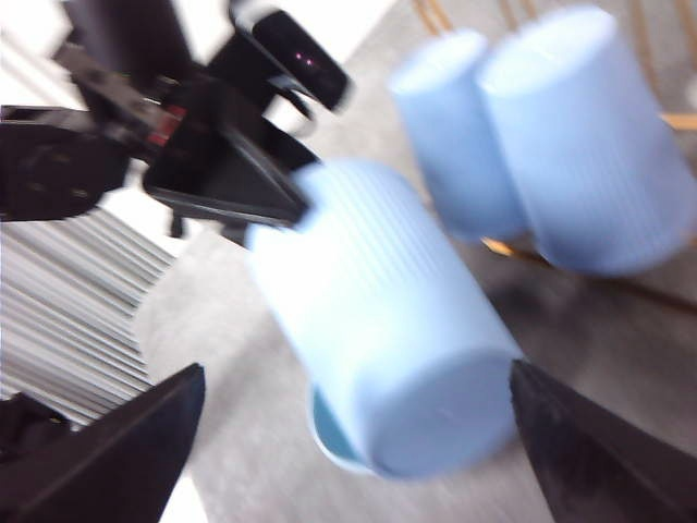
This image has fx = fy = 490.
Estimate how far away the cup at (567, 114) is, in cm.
23.5
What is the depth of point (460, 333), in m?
0.179
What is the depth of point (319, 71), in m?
0.272
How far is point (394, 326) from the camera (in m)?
0.180
